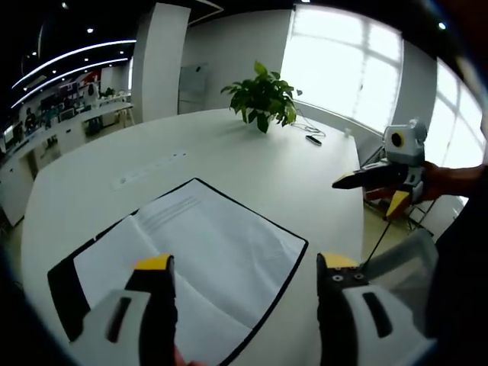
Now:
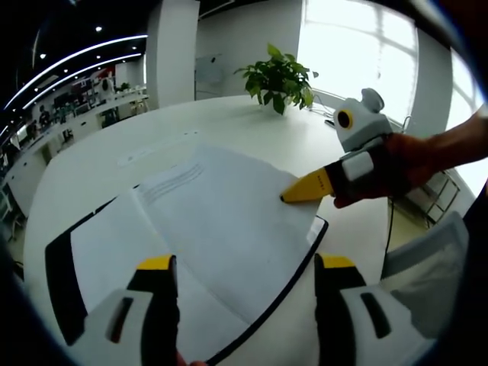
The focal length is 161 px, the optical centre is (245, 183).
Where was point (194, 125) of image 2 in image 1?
[181, 144]
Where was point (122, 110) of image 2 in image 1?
[105, 116]
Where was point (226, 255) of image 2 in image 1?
[226, 274]
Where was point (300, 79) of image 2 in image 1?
[285, 98]
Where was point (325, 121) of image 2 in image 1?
[306, 136]
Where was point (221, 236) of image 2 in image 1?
[220, 259]
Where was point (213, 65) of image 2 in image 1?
[198, 75]
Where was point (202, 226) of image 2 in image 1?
[203, 250]
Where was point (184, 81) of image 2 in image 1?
[168, 91]
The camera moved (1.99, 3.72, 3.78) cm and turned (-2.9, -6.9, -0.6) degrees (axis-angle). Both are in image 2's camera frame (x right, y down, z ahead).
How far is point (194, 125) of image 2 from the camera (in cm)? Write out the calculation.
Same point in image 1: (181, 144)
Lens distortion: too large to triangulate
Depth by eye ≈ 55.7 cm
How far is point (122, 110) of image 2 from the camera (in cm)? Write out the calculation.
Same point in image 1: (105, 116)
Lens distortion: too large to triangulate
Depth by eye ≈ 309.7 cm
